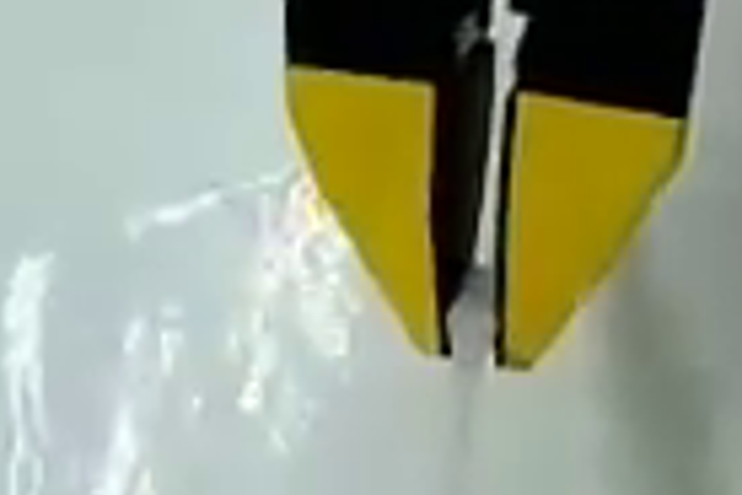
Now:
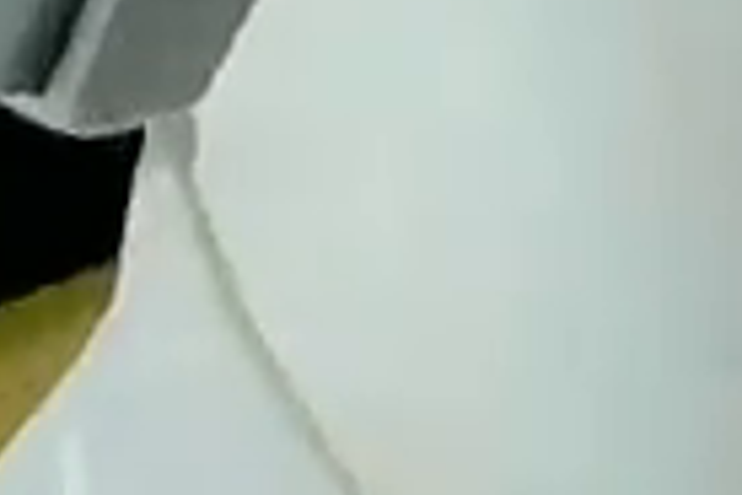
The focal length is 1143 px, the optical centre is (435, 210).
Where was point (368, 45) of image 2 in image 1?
out of view
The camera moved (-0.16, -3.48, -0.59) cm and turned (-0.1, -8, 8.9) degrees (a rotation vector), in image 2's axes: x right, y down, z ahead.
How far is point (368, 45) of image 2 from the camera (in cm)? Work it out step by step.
In image 1: out of view, so can't triangulate
Estimated depth ≈ 32.7 cm
